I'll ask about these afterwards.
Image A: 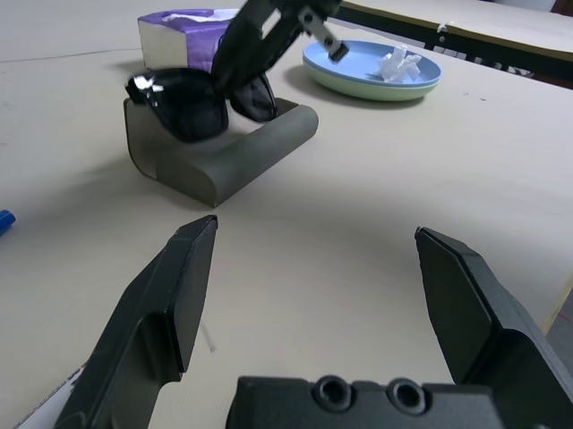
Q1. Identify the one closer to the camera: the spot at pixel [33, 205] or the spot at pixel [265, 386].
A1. spot at pixel [265, 386]

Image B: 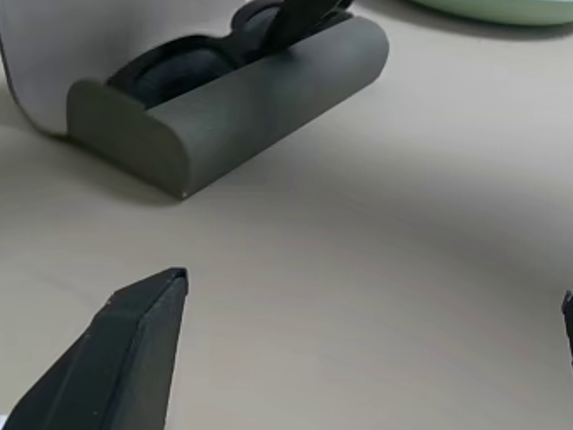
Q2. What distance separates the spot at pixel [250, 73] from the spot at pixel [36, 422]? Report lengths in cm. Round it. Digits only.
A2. 21

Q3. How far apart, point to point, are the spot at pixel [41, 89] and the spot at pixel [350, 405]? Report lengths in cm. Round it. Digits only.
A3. 19

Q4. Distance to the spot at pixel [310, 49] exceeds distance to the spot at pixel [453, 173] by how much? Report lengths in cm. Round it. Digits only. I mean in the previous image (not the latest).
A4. 18

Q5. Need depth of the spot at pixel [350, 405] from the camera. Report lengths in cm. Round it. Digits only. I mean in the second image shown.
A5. 17

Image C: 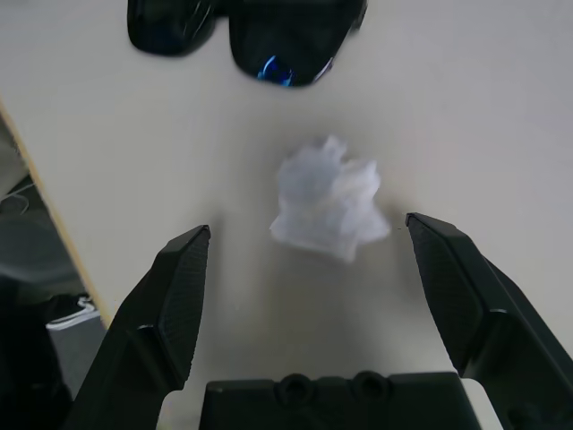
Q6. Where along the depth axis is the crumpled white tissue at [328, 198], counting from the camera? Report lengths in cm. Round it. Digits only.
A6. 16

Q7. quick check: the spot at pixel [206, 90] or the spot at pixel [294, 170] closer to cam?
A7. spot at pixel [294, 170]

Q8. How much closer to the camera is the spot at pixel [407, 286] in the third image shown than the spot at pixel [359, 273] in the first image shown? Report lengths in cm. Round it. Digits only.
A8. 8

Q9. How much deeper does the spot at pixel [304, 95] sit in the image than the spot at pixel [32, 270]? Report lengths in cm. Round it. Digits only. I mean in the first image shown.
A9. 25

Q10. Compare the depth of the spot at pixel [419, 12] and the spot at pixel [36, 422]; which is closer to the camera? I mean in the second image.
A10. spot at pixel [36, 422]

